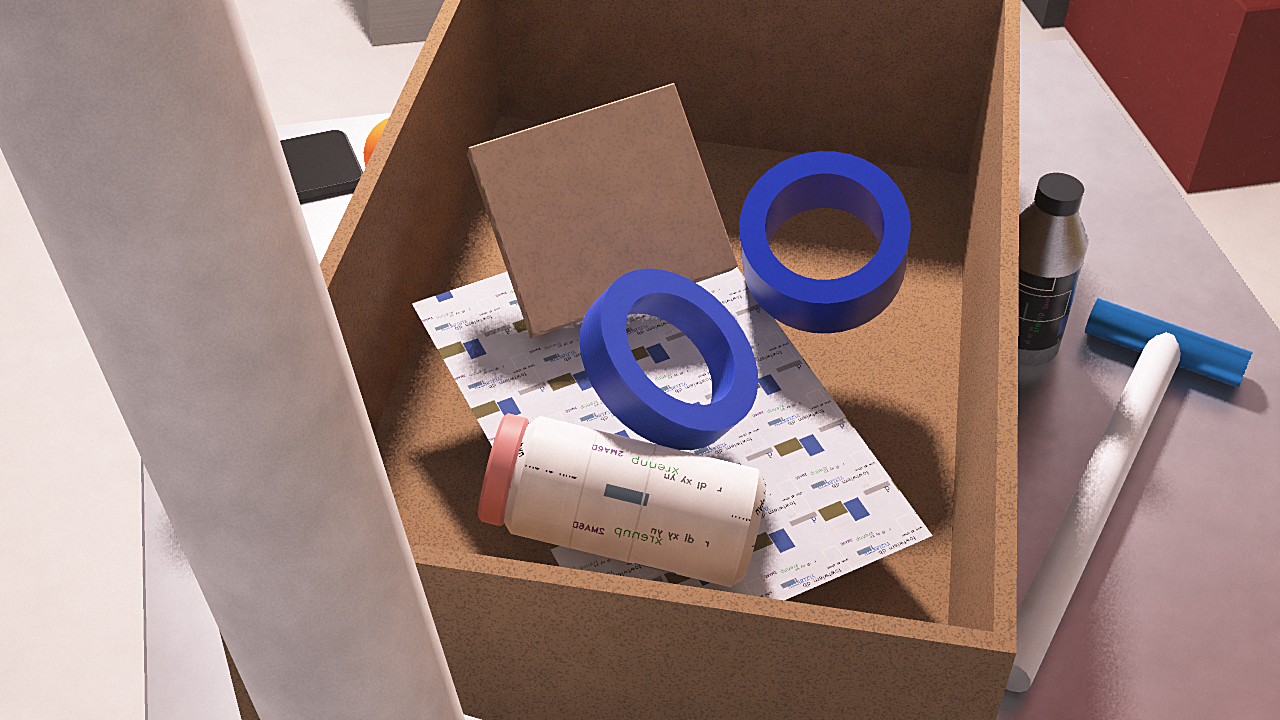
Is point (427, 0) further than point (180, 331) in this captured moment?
Yes

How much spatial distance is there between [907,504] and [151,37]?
66.9 centimetres

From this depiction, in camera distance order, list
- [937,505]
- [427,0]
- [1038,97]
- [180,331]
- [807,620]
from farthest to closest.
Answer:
[427,0] → [1038,97] → [937,505] → [807,620] → [180,331]

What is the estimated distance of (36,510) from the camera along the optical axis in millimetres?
2240

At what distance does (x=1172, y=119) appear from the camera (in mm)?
2815

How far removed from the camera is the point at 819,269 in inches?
48.08

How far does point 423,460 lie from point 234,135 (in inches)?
25.01

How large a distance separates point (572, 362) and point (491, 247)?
0.205m

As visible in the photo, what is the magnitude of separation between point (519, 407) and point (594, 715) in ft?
0.761

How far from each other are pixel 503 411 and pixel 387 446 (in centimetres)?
10.1

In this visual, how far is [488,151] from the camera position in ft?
3.434

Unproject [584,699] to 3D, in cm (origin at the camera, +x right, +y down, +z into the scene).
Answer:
(-2.9, 17.6, 85.7)

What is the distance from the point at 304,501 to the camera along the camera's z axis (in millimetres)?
528

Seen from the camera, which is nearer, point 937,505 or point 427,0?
point 937,505

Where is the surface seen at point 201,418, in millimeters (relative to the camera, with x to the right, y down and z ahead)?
(-131, 17, 494)

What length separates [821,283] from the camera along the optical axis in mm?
1044

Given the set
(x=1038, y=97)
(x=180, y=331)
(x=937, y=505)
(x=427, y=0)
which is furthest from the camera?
(x=427, y=0)

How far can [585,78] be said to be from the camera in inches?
51.47

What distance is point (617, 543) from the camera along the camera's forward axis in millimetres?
918

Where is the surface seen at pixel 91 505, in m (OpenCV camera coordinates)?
(-0.744, 0.197, 2.248)

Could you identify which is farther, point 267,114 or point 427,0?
point 427,0

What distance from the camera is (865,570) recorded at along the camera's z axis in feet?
3.343

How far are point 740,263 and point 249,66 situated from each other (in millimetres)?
785
